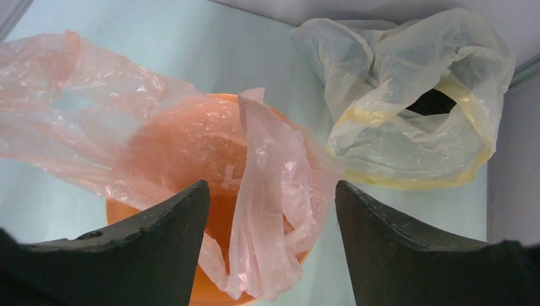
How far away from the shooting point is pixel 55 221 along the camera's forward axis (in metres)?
0.490

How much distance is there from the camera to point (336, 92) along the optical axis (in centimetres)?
53.2

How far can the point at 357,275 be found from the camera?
0.369 ft

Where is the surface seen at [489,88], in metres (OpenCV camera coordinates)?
(0.362, -0.108, 0.452)

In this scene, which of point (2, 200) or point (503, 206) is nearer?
point (2, 200)

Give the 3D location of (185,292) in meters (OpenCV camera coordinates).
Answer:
(-0.035, 0.056, 0.110)

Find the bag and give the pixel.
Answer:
(274, 178)

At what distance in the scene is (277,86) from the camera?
0.621m

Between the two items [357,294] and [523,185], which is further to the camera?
[523,185]

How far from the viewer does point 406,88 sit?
44.0 centimetres

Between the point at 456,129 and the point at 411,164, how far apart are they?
0.107m

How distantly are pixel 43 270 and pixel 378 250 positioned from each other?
8.7cm

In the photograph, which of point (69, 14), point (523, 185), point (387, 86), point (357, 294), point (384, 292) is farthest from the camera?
point (69, 14)

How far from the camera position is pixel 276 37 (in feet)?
2.171

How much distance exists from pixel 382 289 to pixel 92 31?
75.8 centimetres

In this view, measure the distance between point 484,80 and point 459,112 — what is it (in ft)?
0.218

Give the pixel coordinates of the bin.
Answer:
(207,289)

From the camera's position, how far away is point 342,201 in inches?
5.30

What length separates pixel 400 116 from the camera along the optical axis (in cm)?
52.5
